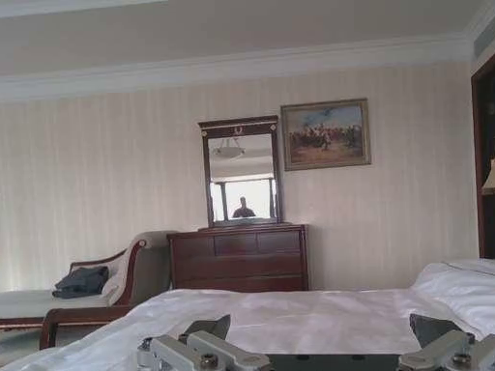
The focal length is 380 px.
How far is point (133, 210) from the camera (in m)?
3.674
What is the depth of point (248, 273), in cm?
313.0
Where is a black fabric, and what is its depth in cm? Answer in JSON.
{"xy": [87, 280], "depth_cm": 314.9}
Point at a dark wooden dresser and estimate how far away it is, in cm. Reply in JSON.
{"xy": [256, 258], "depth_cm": 312.3}
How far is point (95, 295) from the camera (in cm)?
311.9
